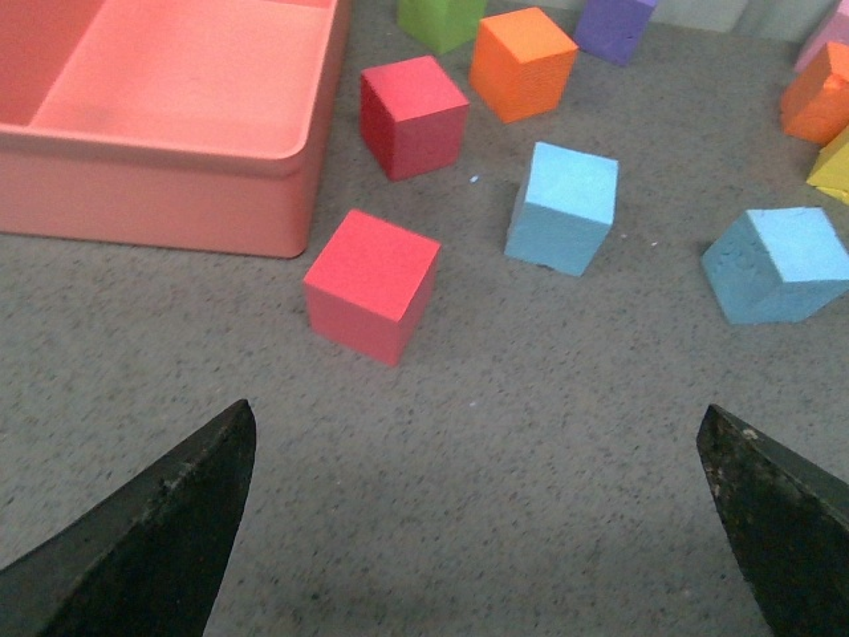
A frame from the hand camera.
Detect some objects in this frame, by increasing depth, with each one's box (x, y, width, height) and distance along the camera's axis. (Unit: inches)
- pink cube: [304, 210, 136, 156]; 11.4 in
- light blue cube: [702, 207, 147, 117]; 13.1 in
- light blue cube: [504, 142, 114, 134]; 13.3 in
- pink cube: [359, 56, 111, 124]; 14.4 in
- orange cube: [470, 7, 108, 116]; 16.2 in
- pink plastic bin: [0, 0, 350, 257]; 16.5 in
- orange cube: [781, 42, 68, 104]; 18.8 in
- purple cube: [573, 0, 85, 66]; 20.0 in

